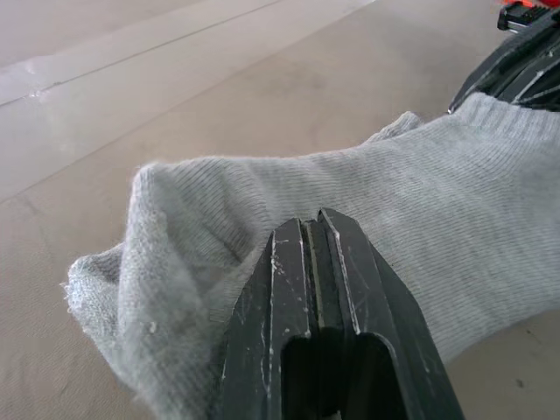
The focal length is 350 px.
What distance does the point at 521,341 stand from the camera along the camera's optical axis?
0.101 m

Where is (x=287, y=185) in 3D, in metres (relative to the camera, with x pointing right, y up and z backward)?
(0.002, 0.007, -0.108)

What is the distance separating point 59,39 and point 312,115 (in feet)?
0.420

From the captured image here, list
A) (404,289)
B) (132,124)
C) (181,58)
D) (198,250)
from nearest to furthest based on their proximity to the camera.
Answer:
(404,289) → (198,250) → (132,124) → (181,58)

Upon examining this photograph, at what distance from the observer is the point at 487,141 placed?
0.124m

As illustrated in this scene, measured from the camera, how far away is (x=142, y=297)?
2.72 inches

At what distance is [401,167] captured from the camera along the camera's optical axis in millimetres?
117

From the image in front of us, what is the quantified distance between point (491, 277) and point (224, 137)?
0.105m

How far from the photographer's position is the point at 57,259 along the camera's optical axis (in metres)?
0.101

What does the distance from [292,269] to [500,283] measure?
0.223 ft

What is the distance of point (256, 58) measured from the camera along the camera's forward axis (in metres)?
0.183

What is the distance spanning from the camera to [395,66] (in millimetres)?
201

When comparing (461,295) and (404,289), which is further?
(461,295)

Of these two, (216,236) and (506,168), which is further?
(506,168)

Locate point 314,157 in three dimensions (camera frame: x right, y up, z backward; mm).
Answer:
(12, 17, -117)

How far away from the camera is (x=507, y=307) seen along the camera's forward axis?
0.094m

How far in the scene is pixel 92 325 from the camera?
7.5 centimetres

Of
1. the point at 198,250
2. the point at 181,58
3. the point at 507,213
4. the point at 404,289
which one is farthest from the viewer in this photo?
the point at 181,58

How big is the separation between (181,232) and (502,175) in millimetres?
106

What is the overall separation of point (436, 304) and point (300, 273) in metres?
0.045

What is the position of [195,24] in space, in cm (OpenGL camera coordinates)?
(-4.7, 10.3, -19.2)
